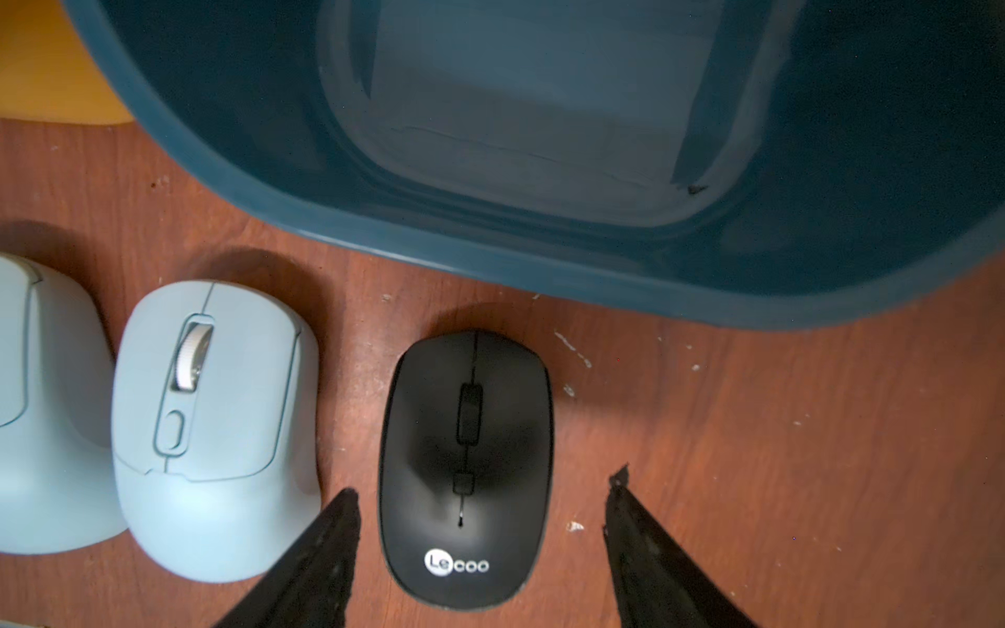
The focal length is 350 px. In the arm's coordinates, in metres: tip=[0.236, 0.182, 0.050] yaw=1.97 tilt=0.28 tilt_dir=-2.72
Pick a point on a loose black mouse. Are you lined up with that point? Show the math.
Loose black mouse: at (468, 412)
Going straight down, the gripper lands at: (494, 475)
Gap right in the picture ≈ -0.008 m
Gap up in the picture ≈ 0.017 m
Picture right, in the arm's axes = (cos(yaw), sin(yaw)) = (cos(1.97), sin(1.97)) = (-0.389, 0.921)
Picture up, in the arm's axes = (-sin(yaw), cos(yaw)) = (-0.921, -0.389)
Move = gap right × picture right + gap up × picture up = -0.008 × (-0.389, 0.921) + 0.017 × (-0.921, -0.389) = (-0.013, -0.014) m
Goal = tip + move = (0.236, 0.182) + (-0.013, -0.014) = (0.223, 0.168) m
Distance to move = √((-0.013)² + (-0.014)²) = 0.019 m
Lined up (within 0.02 m)? 0.019 < 0.02, so yes
